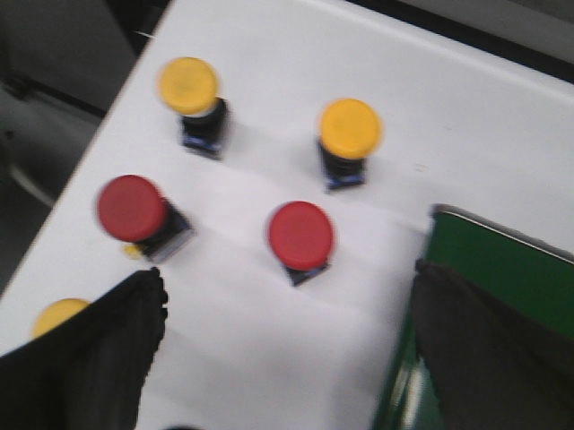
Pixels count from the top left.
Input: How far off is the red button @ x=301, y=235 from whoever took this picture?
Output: Approx. 23.9 centimetres
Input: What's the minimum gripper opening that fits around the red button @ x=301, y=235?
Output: Approx. 3.5 centimetres
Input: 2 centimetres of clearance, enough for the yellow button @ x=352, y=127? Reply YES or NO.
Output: NO
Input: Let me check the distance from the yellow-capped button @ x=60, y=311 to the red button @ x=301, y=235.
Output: Approx. 13.0 centimetres
